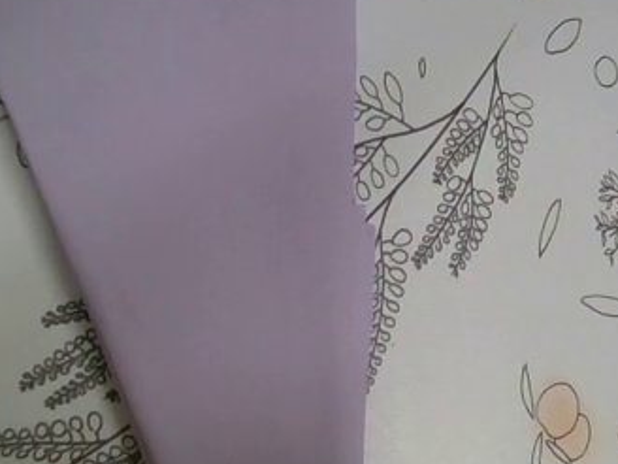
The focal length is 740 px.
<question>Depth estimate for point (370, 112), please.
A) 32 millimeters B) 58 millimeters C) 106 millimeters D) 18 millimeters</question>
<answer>C</answer>
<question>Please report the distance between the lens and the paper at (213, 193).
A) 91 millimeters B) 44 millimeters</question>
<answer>A</answer>
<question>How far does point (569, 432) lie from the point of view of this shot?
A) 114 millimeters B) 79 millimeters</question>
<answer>A</answer>
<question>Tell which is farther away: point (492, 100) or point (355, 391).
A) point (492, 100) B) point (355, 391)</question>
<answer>A</answer>
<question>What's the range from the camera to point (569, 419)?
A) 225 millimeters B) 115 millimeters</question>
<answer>B</answer>
